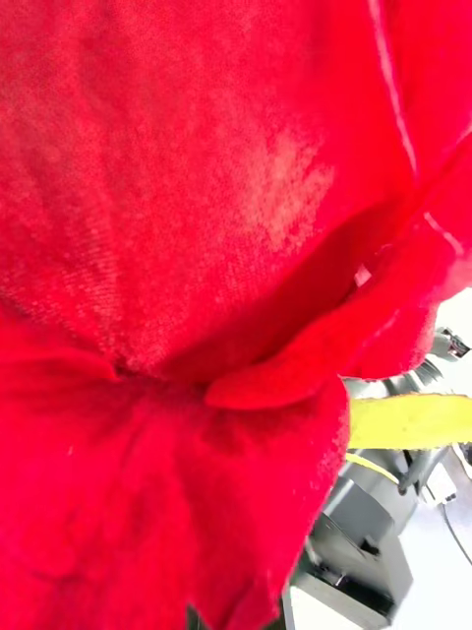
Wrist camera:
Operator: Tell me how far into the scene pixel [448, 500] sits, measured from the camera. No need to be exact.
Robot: 197 centimetres
